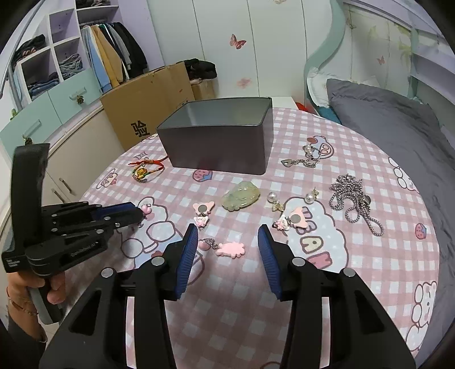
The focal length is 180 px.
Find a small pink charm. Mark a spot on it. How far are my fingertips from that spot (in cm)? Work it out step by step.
Where the fingertips would meet: at (228, 233), depth ≈ 12.9 cm
Small pink charm: at (234, 250), depth ≈ 14.7 cm
Ahead = object depth − fingertip depth = 14.7 − 12.9 = 1.8 cm
Right of the fingertips ≈ 0.5 cm
Down from the fingertips ≈ 2.1 cm
Total distance = √(ahead² + right² + down²) = √(1.8² + 0.5² + 2.1²) = 2.8 cm
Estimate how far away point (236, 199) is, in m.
0.185
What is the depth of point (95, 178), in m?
0.801
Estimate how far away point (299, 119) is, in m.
0.296
